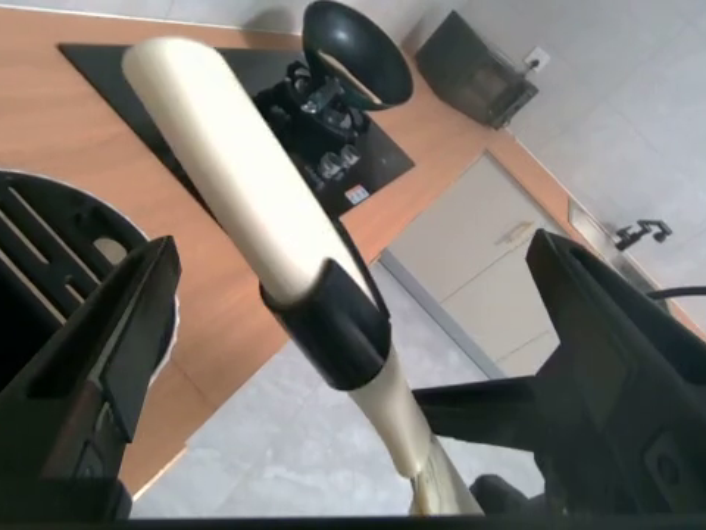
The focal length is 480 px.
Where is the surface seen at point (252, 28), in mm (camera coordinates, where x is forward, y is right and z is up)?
(989, -210, 489)

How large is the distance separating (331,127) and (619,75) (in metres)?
1.262

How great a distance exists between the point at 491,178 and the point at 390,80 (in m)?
0.732

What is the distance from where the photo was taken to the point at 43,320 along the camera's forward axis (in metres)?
0.202

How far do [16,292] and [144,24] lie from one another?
0.698m

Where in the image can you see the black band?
(331, 318)

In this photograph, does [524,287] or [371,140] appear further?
[524,287]

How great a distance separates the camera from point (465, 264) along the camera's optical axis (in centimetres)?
182.8

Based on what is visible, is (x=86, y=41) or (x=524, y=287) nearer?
(x=86, y=41)

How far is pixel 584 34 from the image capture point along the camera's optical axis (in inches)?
62.54

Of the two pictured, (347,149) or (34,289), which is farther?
(347,149)

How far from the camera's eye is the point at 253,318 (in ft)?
1.808

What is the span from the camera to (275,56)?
38.67 inches

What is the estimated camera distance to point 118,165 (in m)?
0.545

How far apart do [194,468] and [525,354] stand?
127.9cm

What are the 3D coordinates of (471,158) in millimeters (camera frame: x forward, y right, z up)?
(1363, 325, 295)

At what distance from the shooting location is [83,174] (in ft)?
1.650

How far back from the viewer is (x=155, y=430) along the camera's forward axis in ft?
1.315
